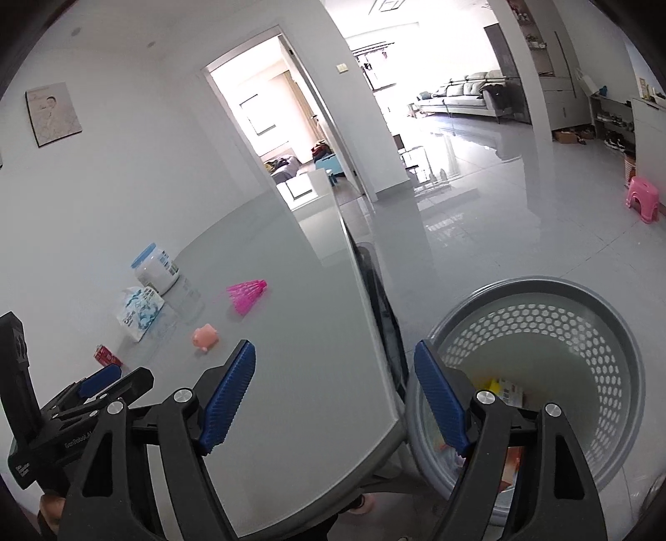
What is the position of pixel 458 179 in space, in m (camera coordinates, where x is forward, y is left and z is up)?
(2.054, -1.161, 0.981)

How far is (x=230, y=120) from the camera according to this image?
180.0 cm

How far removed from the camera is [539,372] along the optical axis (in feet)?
0.899

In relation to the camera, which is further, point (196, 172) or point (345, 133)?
point (345, 133)

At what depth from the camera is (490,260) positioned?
4.008ft

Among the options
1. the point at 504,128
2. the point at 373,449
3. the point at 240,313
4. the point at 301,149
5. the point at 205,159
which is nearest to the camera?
the point at 373,449

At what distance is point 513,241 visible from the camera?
4.027ft

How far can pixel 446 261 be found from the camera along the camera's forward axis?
136.9cm

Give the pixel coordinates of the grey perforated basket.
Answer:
(583, 300)

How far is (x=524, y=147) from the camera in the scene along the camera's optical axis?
78.82 inches

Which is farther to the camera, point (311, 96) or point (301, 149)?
point (301, 149)

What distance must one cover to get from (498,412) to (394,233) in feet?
6.071

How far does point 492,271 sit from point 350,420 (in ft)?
4.190

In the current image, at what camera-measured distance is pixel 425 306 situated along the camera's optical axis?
1214mm

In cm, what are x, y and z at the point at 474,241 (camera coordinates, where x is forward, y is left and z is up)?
(137.8, -85.6, 25.8)

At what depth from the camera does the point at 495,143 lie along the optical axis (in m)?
2.359

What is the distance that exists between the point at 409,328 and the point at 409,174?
207.0 centimetres

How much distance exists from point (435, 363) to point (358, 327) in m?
0.193
